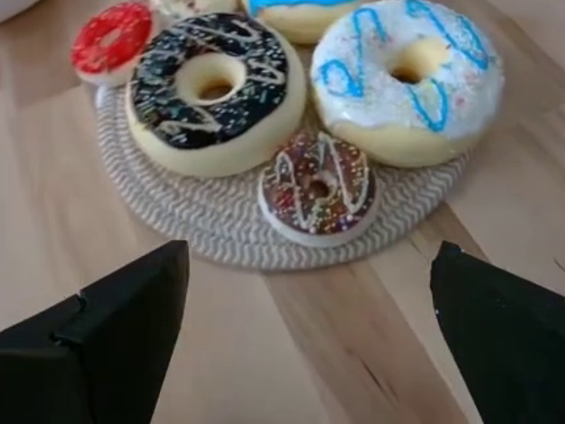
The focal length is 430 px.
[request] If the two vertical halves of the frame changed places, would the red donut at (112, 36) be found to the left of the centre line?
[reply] no
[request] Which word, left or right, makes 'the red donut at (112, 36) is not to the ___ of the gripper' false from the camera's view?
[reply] left
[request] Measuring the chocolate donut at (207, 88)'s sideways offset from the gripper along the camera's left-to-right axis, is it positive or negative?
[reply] negative
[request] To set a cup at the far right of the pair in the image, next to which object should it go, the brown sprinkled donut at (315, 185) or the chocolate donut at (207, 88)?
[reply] the brown sprinkled donut
